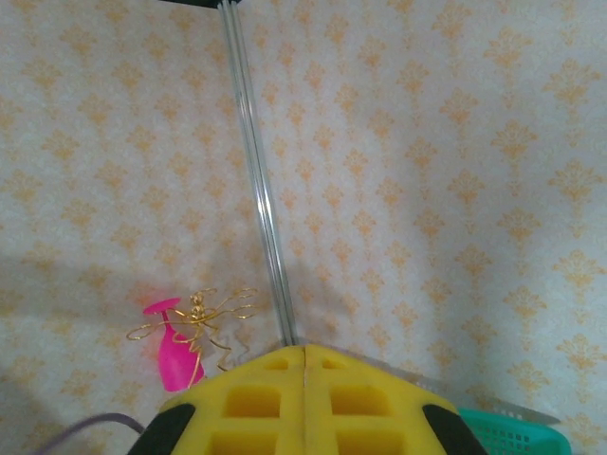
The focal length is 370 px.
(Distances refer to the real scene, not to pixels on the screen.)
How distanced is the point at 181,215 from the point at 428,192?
514 mm

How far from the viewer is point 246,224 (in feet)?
3.021

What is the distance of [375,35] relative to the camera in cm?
63.1

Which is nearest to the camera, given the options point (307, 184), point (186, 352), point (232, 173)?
point (186, 352)

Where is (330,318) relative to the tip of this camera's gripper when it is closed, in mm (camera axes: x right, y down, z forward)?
(55, 189, 794)

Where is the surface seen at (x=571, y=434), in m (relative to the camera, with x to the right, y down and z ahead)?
(0.396, 0.316, 0.552)

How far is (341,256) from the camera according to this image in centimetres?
81.1

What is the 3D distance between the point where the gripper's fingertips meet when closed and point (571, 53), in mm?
539

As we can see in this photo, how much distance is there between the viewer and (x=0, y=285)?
60.2 cm

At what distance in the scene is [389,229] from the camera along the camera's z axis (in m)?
0.706

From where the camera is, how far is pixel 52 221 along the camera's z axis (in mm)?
650

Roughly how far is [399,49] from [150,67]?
50.3 centimetres

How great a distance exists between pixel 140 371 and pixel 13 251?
327mm

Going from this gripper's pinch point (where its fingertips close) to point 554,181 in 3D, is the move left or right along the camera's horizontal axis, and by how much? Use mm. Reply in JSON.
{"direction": "right", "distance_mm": 331}

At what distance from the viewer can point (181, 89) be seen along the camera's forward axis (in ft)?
2.642

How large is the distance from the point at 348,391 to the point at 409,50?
0.629 m

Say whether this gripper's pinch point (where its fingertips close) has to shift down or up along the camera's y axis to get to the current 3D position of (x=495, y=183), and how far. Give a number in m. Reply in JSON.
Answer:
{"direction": "up", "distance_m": 0.096}

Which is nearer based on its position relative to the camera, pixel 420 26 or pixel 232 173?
pixel 420 26

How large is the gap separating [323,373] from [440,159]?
0.583 metres

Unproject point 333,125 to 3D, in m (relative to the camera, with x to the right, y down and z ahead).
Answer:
(0.052, -0.198, 0.742)

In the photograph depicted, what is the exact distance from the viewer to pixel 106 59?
705 mm

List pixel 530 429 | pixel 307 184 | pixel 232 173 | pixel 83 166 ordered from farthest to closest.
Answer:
pixel 232 173, pixel 307 184, pixel 83 166, pixel 530 429

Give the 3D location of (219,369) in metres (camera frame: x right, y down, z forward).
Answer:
(-0.207, 0.342, 0.871)

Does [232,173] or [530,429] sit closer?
[530,429]

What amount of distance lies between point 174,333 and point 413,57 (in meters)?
0.674

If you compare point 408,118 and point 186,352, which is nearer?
point 408,118

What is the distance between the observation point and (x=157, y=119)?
0.773 m
